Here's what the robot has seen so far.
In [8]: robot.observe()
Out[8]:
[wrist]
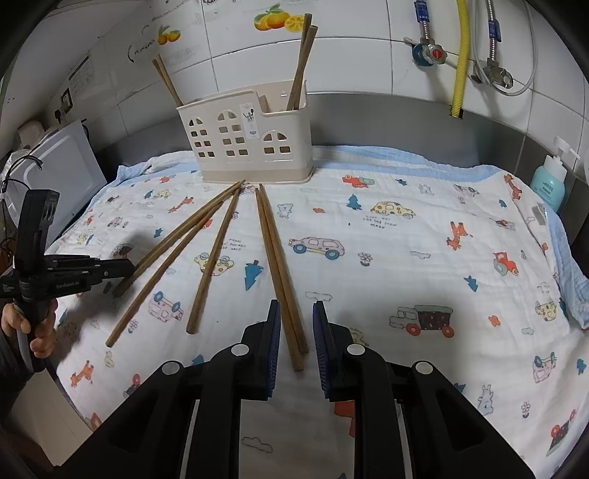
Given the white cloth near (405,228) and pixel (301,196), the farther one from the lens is pixel (301,196).
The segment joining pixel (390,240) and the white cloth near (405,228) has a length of 27 mm.
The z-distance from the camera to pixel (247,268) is 215 mm.
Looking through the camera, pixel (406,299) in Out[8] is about 172 mm away.
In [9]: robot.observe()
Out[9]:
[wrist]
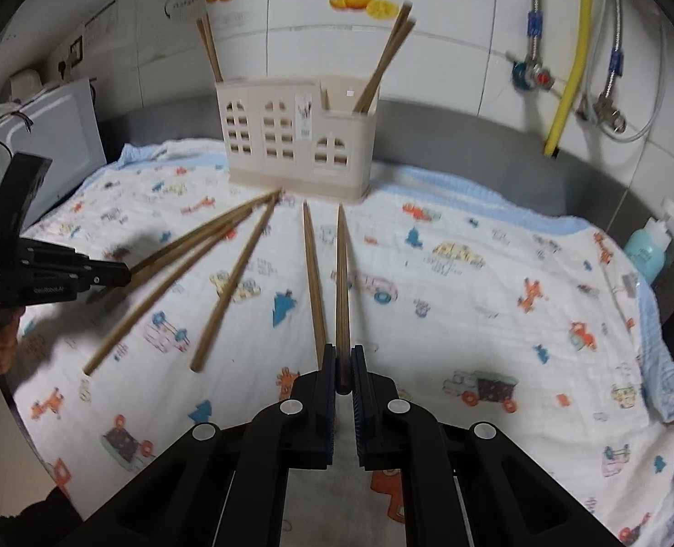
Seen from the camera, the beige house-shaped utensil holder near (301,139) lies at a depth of 282 mm.
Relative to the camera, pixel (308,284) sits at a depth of 224 mm.
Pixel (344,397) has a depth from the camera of 159 mm.
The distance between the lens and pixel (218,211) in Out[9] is 307 mm.
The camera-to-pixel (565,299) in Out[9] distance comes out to 222 mm.
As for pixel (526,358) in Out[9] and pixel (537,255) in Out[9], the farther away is pixel (537,255) in Out[9].
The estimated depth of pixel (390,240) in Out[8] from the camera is 220 mm.
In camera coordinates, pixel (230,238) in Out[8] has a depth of 249 mm.
